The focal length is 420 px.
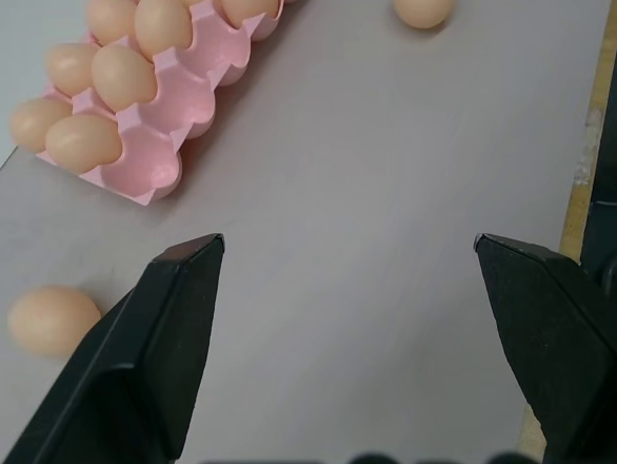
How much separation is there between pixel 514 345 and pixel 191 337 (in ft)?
0.219

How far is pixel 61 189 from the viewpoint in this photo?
289mm

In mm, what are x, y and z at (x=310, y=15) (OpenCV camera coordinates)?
(1, -156, 297)

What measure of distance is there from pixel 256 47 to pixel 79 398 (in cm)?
28.7

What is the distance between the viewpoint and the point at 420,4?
0.808 feet

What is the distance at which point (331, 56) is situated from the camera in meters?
0.277

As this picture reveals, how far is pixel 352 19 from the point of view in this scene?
0.285m

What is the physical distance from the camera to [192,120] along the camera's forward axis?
0.266 metres

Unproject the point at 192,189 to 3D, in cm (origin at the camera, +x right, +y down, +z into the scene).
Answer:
(-7.3, -2.7, 26.3)

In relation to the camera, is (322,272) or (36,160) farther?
(36,160)

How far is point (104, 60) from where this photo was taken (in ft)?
0.838

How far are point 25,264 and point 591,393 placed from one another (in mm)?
309

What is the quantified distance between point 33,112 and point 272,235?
0.580 ft

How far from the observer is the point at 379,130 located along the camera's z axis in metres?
0.245

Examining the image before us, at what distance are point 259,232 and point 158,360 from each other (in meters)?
0.176

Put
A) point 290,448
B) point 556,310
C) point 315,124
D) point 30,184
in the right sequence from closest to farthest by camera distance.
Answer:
point 556,310 < point 290,448 < point 315,124 < point 30,184

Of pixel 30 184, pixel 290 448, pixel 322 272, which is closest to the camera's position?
pixel 290 448

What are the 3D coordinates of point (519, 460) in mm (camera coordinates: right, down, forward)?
(27, 29, 53)

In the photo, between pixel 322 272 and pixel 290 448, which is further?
pixel 322 272

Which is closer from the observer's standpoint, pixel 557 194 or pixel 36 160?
pixel 557 194

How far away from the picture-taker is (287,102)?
271 mm

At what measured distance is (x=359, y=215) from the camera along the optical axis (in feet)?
0.743

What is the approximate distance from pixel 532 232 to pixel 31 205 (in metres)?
0.317
